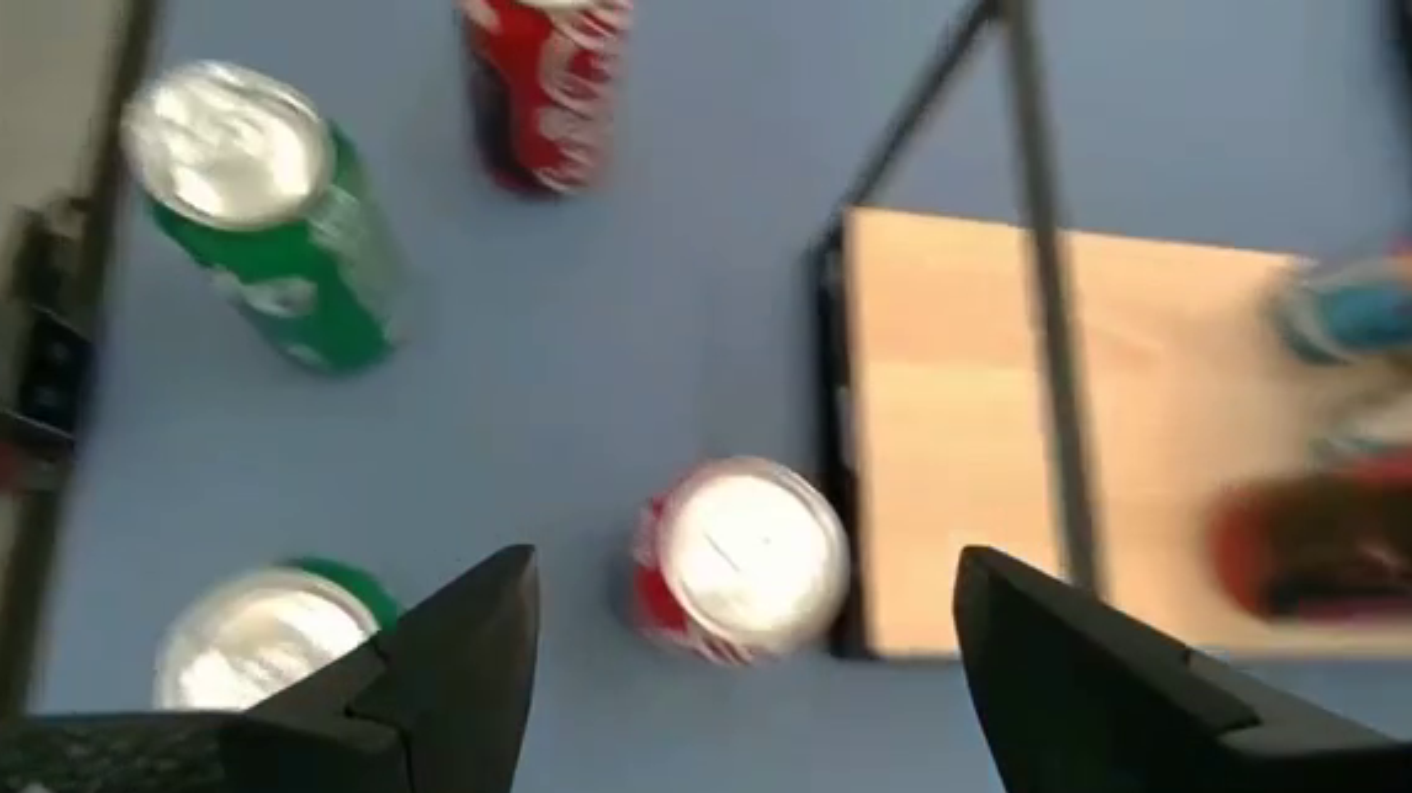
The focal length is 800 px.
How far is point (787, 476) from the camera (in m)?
0.238
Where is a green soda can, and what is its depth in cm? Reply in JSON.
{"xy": [242, 158], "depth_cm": 23.1}
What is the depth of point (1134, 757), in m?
0.070
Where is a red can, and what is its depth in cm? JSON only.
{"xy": [543, 45], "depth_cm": 28.6}
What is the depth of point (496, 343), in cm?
36.2
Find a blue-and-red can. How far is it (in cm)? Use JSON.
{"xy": [1359, 309], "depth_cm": 35.3}
